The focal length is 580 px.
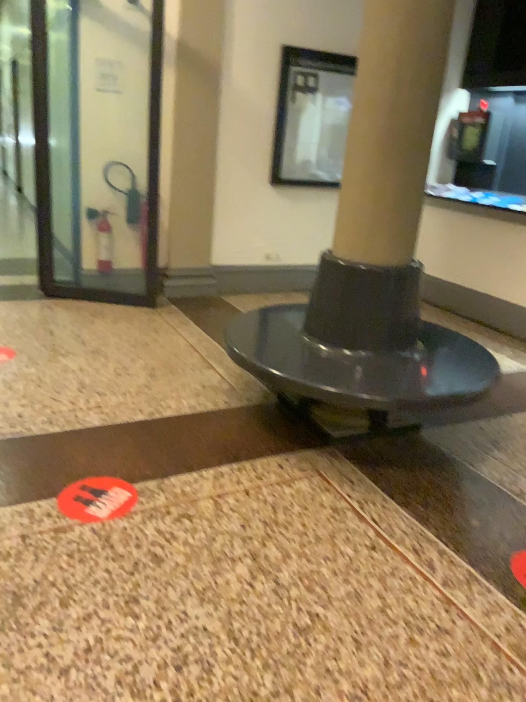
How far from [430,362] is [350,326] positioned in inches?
16.6

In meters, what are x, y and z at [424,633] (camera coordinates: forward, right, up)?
(1.76, 0.49, -0.87)

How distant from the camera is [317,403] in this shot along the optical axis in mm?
2994

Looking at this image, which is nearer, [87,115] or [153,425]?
[153,425]

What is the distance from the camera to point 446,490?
8.35 feet

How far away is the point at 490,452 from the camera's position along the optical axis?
292 cm

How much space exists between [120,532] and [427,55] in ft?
7.28

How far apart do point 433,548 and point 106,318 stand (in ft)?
9.85

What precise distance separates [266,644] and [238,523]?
0.56 meters

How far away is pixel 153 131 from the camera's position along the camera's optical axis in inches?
169

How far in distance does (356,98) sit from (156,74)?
7.40ft

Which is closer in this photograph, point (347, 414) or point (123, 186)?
point (347, 414)

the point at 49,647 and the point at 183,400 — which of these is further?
the point at 183,400

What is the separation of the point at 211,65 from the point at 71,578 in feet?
14.1

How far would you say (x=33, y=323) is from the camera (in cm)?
411

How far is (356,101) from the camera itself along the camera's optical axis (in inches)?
99.7

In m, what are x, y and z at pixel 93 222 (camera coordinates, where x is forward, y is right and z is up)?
(4.74, -1.37, 0.98)

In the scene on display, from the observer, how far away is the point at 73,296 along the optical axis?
4.78 meters

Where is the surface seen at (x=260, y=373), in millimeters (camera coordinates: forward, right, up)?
(2574, -8, -130)

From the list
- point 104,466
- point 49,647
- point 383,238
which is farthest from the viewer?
point 383,238

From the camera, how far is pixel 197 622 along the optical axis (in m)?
1.73

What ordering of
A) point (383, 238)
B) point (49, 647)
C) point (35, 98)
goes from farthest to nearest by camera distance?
point (35, 98) → point (383, 238) → point (49, 647)

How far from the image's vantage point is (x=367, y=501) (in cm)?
240
